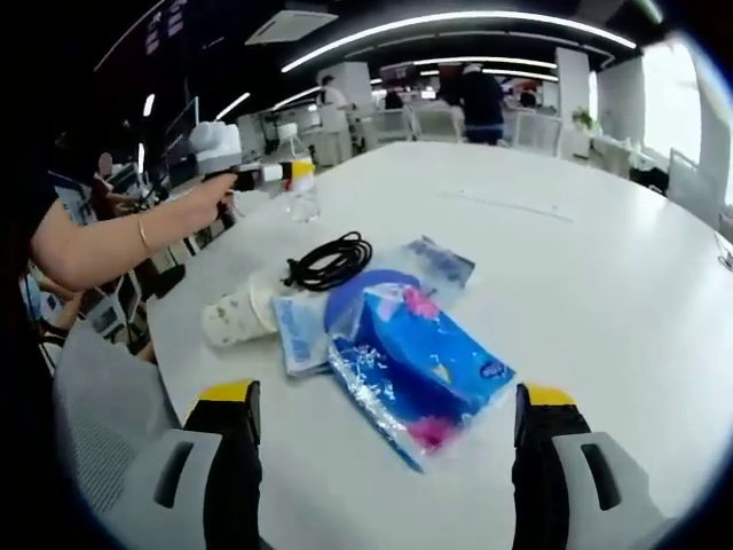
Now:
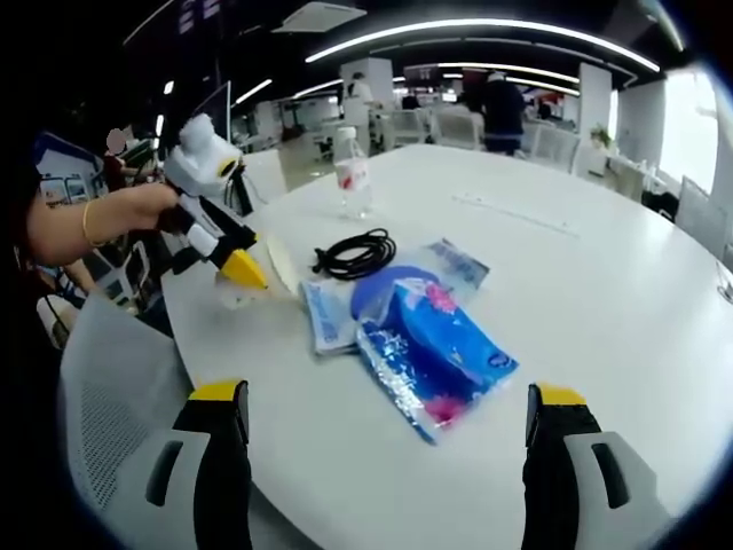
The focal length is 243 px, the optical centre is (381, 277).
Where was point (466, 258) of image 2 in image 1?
[449, 254]
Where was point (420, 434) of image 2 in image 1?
[406, 461]
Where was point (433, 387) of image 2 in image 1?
[417, 408]
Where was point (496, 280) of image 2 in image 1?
[482, 274]
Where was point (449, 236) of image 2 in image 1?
[429, 233]
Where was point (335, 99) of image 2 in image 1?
[314, 106]
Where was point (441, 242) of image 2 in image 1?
[421, 239]
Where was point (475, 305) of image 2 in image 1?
[461, 306]
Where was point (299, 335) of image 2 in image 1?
[271, 356]
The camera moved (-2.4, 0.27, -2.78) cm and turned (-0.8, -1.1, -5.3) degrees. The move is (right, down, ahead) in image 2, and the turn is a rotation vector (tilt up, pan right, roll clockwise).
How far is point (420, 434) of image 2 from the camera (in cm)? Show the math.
Same point in image 1: (406, 461)
Lens distortion: too large to triangulate
Depth ≈ 16.7 cm
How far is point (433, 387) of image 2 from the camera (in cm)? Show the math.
Same point in image 1: (417, 408)
Lens distortion: too large to triangulate
Depth ≈ 19.0 cm
